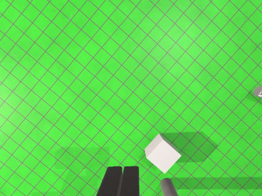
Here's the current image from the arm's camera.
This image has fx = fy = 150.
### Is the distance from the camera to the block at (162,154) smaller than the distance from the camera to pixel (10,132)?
yes

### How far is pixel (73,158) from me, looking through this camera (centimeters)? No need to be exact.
24

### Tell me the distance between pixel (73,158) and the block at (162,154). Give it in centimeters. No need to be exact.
14

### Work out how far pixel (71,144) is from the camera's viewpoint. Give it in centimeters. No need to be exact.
24

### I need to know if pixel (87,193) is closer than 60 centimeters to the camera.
yes

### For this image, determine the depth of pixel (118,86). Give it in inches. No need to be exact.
9

